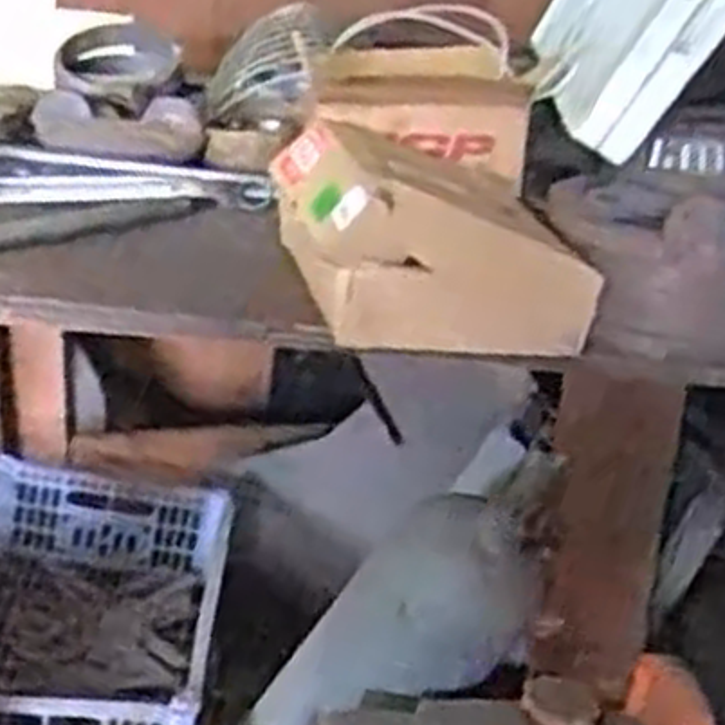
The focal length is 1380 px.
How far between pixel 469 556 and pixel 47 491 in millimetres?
756

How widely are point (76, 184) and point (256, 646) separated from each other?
875 mm

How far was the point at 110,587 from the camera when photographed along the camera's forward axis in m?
1.80

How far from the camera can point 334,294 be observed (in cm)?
110.0

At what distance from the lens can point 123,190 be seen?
144.7 cm

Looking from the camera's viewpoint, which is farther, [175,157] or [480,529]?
[175,157]

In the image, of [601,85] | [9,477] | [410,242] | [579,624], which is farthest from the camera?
[9,477]

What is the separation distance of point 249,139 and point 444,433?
0.47 meters

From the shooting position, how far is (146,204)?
4.656 feet

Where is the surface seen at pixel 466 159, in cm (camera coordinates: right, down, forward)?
(10.1, -19.9, 134.6)

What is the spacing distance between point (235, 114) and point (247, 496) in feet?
1.87

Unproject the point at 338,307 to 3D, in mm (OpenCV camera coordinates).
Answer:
(-20, -44, 1105)

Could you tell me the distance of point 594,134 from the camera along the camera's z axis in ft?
4.09

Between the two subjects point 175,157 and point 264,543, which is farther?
point 264,543

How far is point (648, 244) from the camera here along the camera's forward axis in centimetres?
114.4

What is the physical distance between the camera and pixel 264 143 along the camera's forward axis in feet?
5.25

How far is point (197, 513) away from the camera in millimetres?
1775

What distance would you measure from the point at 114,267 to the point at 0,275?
0.10 meters

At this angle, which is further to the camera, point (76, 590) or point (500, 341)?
point (76, 590)

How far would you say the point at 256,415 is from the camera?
2126mm

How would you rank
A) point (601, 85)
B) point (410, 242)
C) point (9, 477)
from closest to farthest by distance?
point (410, 242)
point (601, 85)
point (9, 477)

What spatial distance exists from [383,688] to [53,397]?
0.88 metres

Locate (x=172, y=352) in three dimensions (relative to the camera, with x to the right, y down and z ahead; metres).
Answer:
(-0.295, -0.016, 2.119)
